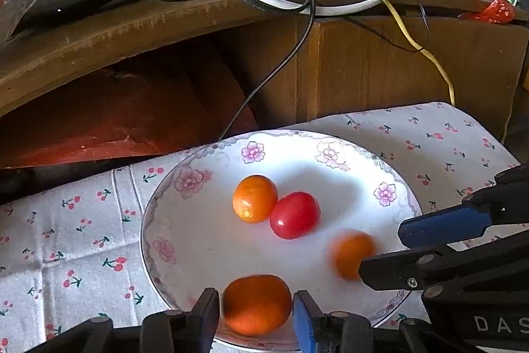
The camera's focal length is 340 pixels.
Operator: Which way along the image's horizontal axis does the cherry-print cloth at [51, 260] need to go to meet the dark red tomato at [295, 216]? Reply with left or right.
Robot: right
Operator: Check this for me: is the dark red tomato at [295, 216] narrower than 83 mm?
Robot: yes
